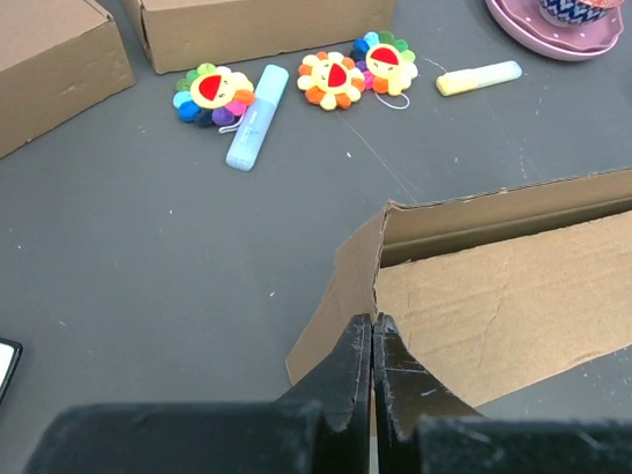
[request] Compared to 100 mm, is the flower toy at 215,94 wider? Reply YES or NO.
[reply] NO
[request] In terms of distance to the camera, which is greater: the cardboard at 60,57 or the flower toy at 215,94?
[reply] the flower toy
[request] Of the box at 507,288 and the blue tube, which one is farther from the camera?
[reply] the blue tube
